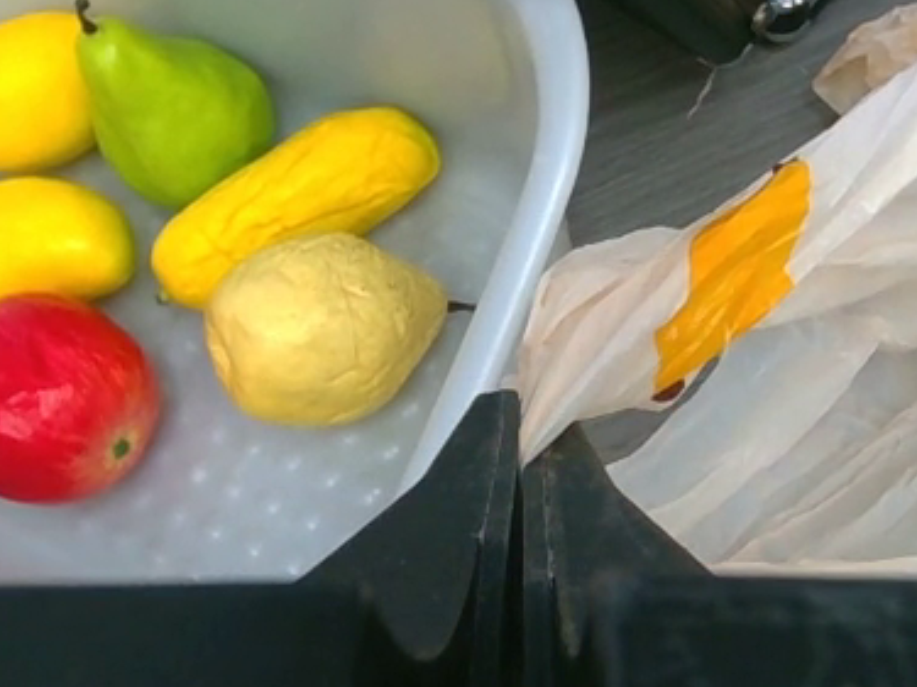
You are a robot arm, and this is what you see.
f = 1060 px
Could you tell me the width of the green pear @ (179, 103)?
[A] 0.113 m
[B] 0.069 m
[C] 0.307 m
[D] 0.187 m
B
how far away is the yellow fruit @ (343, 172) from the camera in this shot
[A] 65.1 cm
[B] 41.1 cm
B
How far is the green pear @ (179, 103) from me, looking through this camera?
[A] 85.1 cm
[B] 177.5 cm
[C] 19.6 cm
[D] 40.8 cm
D
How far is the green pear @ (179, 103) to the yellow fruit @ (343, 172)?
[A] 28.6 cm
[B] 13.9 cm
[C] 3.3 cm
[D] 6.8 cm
D
